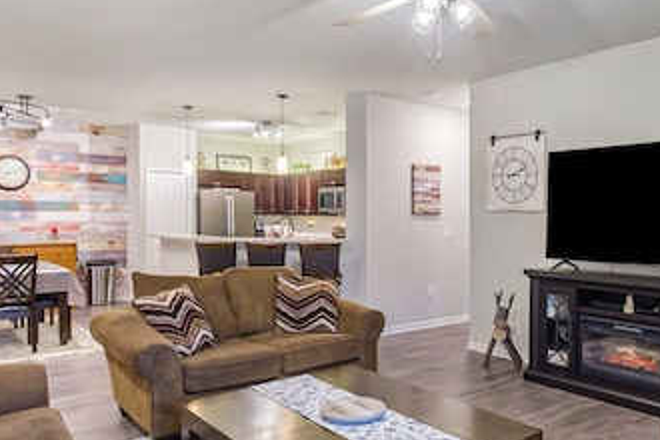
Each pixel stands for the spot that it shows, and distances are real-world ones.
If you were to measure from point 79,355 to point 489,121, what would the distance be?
421cm

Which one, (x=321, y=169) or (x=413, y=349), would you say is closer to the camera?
(x=413, y=349)

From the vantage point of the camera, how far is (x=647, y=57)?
162 inches

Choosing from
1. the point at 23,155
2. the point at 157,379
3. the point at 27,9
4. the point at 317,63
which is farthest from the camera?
the point at 23,155

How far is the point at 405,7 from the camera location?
3.64m

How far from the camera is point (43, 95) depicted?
687 cm

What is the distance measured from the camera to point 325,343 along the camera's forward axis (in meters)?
3.98

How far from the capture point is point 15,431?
237 cm

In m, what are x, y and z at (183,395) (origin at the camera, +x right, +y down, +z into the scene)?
(-0.78, 0.96, 3.42)

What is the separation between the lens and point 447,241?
6.84m

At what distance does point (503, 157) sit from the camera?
5252 mm

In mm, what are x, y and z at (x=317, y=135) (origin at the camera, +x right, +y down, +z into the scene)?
(-153, -1379, 9919)

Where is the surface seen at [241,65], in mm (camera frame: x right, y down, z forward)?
(-716, -1309, 5255)

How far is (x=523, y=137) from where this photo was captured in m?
5.06

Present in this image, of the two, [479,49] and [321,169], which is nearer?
[479,49]

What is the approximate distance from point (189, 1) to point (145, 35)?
0.88 metres

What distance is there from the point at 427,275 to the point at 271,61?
9.67 feet

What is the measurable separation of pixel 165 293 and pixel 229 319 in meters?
0.46

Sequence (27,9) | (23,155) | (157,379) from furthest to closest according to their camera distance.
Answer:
(23,155) > (27,9) > (157,379)

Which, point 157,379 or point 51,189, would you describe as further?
point 51,189

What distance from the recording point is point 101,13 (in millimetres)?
4068

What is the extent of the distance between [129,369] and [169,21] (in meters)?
2.23

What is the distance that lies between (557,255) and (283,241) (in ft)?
9.94
